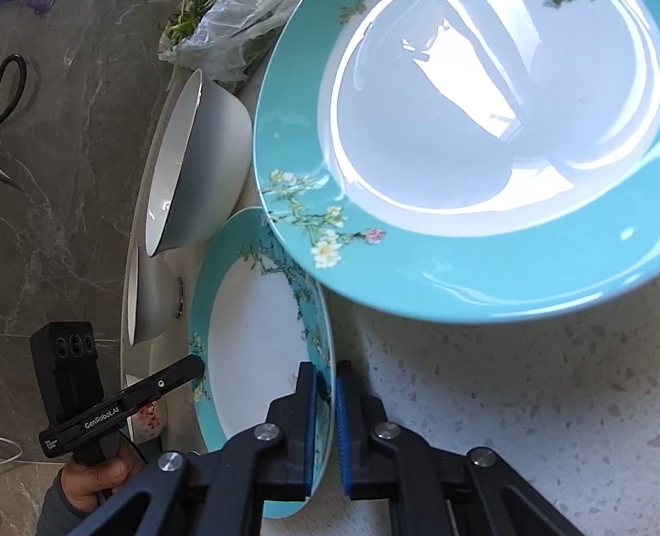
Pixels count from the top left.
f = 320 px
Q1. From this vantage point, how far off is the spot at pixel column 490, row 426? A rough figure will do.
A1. ~82 millimetres

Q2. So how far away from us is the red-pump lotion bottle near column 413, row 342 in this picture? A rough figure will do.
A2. I don't see any red-pump lotion bottle in this image.

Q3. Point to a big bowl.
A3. column 192, row 162

